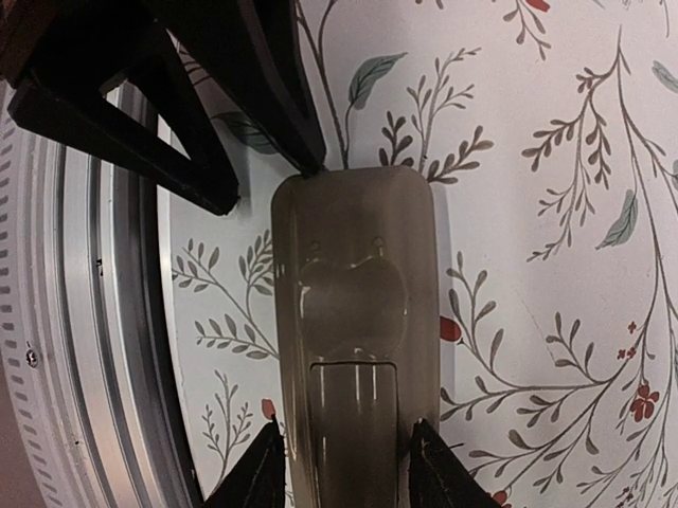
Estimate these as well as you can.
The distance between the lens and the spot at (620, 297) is 4.0 inches.
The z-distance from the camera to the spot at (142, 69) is 4.0 inches.
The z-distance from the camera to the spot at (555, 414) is 4.1 inches.
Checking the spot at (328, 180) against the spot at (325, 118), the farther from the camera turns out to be the spot at (325, 118).
